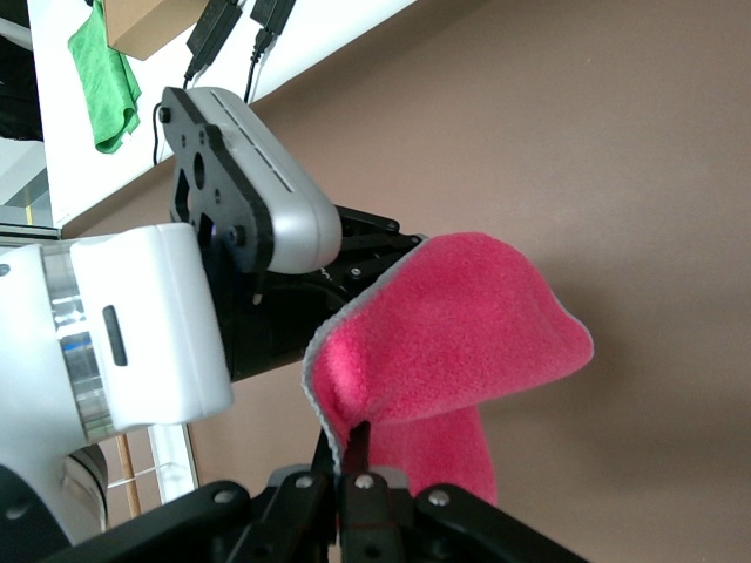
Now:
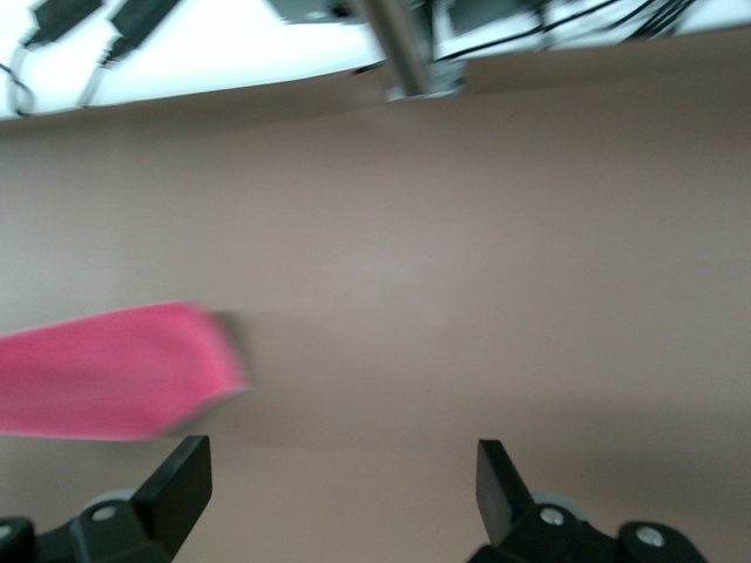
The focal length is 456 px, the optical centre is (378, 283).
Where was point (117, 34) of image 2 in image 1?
[261, 27]
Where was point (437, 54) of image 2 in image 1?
out of view
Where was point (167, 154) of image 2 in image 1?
[332, 113]
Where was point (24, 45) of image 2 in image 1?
[188, 77]
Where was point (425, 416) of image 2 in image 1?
[716, 276]
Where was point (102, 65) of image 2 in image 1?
[255, 60]
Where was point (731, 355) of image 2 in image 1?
out of view
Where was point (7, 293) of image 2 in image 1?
hidden
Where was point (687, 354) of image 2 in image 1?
out of view
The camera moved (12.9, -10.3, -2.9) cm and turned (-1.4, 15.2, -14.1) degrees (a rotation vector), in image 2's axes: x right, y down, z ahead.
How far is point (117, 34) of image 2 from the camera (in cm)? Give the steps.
Same point in image 1: (261, 27)
Lens distortion: small
Corrected for the turn = (261, 27) rotated by (1.4, -15.2, 14.1) degrees = (196, -51)
Parallax in y = -51 - 34 = -85 px
Pixels from centre = -51 - 283 = -334 px
Depth = (focal length * move down - pixels from centre * move ahead) / parallax = (456 * (-10.3) - (-334) * (-2.9)) / (-85) = (-4696.8 - 968.6) / (-85) = -5665.4 / (-85) = 66.7 cm
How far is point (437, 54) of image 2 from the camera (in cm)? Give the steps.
Same point in image 1: out of view, so can't triangulate
Depth ~ 52.1 cm
